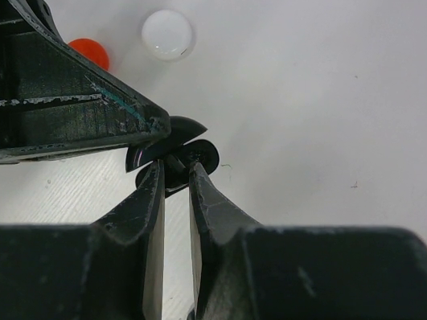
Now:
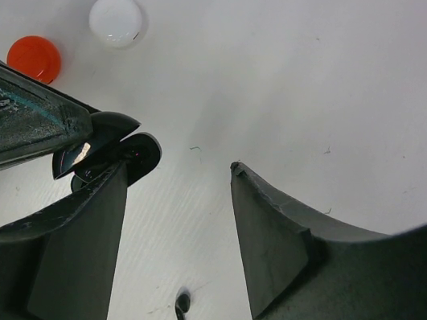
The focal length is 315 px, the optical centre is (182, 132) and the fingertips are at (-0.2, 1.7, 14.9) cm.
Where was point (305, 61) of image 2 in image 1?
[340, 95]
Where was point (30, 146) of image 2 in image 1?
[114, 138]
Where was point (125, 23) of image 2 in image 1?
[176, 39]
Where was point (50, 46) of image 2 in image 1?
[101, 49]
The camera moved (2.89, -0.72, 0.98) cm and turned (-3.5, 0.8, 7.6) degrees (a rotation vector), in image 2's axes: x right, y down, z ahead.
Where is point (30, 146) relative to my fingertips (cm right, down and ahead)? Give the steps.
Match in image 1: (114, 138)
Lens distortion: small
Corrected for the turn = (114, 138) rotated by (3.5, -0.8, -7.6) degrees = (110, 128)
Shift in x = 110 - 30 = 80 px
Pixels from centre = 110 - 182 = -72 px
Depth = (focal length * move right - pixels from centre * move ahead) / shift = (315 * 2.89 - (-72) * 0.98) / 80 = (910.35 - (-70.56)) / 80 = 980.91 / 80 = 12.3 cm
Right of the camera = (x - centre x) * depth / focal length = (30 - 182) * 12.3 / 315 = -5.9 cm
Down from the camera = (y - centre y) * depth / focal length = (146 - 132) * 12.3 / 315 = 0.5 cm
From the fingertips = (right, down, depth) - fingertips = (-5.9, 0.5, 12.3) - (-0.2, 1.7, 14.9) = (-5.7, -1.2, -2.6) cm
Between the fingers? no
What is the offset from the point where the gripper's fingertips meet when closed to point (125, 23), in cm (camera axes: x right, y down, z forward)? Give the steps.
Match in image 1: (176, 39)
Lens distortion: small
Corrected for the turn = (176, 39) rotated by (3.5, -0.8, -7.6) degrees = (158, 20)
Shift in x = 158 - 125 = 33 px
Pixels from centre = 158 - 182 = -24 px
Depth = (focal length * move right - pixels from centre * move ahead) / shift = (315 * 2.89 - (-24) * 0.98) / 33 = (910.35 - (-23.52)) / 33 = 933.87 / 33 = 28.3 cm
Right of the camera = (x - centre x) * depth / focal length = (125 - 182) * 28.3 / 315 = -5.1 cm
Down from the camera = (y - centre y) * depth / focal length = (23 - 132) * 28.3 / 315 = -9.8 cm
From the fingertips = (right, down, depth) - fingertips = (-5.1, -9.8, 28.3) - (-0.2, 1.7, 14.9) = (-4.9, -11.5, 13.4) cm
Between the fingers? no
